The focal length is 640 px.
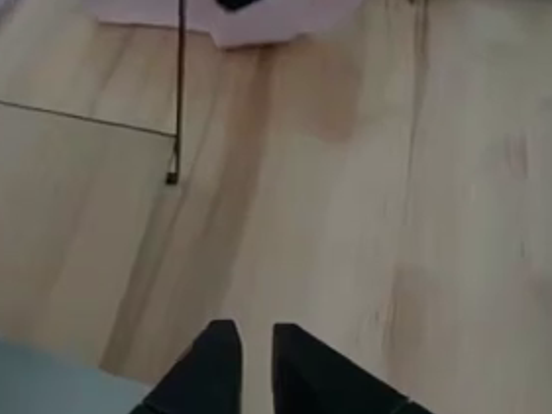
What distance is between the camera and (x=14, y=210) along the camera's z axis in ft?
1.325

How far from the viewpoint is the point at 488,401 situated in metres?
0.410

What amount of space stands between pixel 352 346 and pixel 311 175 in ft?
0.479

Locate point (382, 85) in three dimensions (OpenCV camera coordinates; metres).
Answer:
(0.090, -0.106, 0.581)

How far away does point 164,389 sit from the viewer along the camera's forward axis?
0.251ft

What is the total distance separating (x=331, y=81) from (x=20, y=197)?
0.956ft

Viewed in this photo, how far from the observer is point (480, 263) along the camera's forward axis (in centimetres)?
47.4

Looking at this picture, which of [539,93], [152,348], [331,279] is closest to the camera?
[152,348]

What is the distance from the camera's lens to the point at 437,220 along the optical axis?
49.3 centimetres

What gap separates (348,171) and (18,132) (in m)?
0.253

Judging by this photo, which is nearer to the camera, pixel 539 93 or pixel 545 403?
pixel 545 403

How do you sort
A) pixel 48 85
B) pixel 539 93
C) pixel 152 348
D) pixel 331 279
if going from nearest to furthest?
pixel 152 348 → pixel 331 279 → pixel 48 85 → pixel 539 93

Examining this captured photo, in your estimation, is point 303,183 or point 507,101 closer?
point 303,183

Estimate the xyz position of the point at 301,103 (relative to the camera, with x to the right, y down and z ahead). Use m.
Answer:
(0.020, -0.088, 0.556)

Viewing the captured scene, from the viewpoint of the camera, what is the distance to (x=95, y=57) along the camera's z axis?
563mm

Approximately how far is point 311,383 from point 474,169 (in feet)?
1.565

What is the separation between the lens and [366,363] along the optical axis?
41.3 cm

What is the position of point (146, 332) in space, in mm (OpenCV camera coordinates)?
(-85, 82, 406)

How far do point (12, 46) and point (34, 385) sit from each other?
1.207ft

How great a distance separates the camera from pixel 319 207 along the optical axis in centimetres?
48.8

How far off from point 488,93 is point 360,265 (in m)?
0.230

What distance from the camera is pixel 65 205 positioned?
413 mm

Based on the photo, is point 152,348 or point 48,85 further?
point 48,85
